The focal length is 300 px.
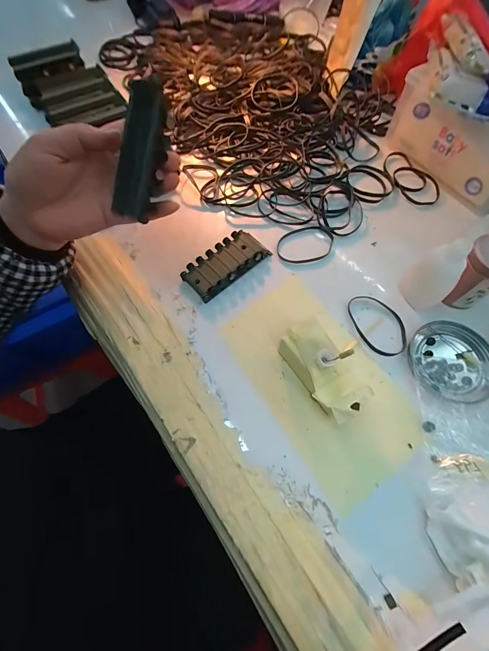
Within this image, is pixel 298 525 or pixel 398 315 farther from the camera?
pixel 398 315

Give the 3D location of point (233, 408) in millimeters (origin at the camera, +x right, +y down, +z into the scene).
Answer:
(-10, 75, 269)

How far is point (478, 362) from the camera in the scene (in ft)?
0.919

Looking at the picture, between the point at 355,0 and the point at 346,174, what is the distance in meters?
0.214

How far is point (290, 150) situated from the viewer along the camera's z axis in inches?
15.56

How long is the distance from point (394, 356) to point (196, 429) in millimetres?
197

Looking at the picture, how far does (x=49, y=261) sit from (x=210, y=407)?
0.657 ft

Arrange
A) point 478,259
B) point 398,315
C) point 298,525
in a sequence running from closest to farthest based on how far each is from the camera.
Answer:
point 298,525 < point 478,259 < point 398,315

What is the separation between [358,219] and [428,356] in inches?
7.08

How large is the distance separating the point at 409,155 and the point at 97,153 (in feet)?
1.271

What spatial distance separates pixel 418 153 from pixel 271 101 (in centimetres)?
20.8

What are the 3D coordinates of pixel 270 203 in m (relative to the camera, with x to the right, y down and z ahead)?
(0.033, -0.153, 0.372)

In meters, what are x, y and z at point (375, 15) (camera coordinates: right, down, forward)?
(0.161, -0.382, 0.367)

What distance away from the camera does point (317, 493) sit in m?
0.240

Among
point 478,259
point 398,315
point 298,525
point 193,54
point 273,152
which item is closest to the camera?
point 298,525

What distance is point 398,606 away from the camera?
20.9cm

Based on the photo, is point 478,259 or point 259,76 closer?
point 478,259

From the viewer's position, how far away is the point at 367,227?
0.358m

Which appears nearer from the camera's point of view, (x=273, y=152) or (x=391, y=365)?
(x=391, y=365)

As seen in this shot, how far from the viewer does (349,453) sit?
0.254 meters

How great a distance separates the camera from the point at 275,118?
40.6 centimetres

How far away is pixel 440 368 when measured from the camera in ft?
0.914

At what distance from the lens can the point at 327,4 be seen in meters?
0.507
